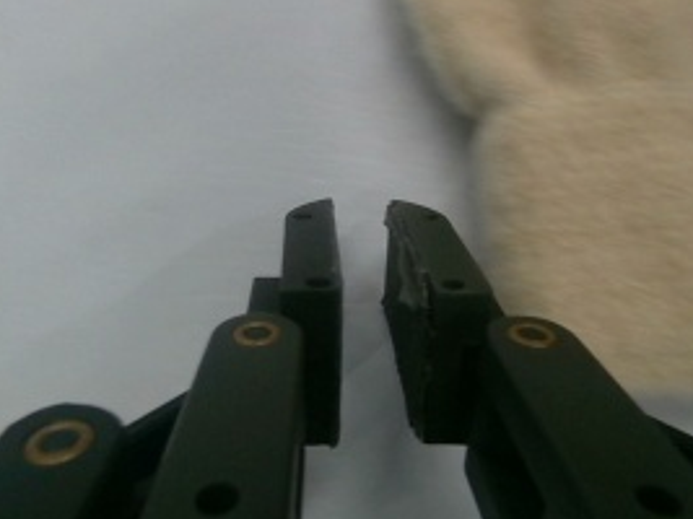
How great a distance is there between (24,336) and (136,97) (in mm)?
68

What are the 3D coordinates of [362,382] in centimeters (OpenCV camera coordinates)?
(0.4, 2.9, 13.4)

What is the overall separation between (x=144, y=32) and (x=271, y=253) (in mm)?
73

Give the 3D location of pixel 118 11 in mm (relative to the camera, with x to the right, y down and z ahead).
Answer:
(-65, -70, 157)

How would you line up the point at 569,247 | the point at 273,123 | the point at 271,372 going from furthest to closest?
1. the point at 273,123
2. the point at 569,247
3. the point at 271,372

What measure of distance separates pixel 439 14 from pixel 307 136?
0.152 ft

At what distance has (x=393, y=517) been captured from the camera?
133mm

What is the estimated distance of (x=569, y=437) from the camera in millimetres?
61

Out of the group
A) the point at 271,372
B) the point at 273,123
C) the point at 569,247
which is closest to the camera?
the point at 271,372

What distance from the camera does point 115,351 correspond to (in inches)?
5.23

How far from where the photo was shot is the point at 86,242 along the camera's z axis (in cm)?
13.9

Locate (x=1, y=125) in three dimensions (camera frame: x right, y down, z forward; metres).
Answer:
(-0.092, -0.035, 0.146)

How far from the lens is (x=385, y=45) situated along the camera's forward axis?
0.530 feet

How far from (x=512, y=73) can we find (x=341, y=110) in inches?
1.77

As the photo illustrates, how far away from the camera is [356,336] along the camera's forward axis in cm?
13.3

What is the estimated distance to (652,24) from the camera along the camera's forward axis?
143mm

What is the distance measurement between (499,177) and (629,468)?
89 millimetres

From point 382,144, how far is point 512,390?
9.7 cm

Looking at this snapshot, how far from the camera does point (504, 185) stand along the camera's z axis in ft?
0.443

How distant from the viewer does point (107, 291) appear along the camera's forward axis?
0.136 metres

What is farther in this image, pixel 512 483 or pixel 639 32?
pixel 639 32

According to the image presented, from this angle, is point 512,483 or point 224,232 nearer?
point 512,483

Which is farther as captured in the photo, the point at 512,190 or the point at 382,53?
the point at 382,53
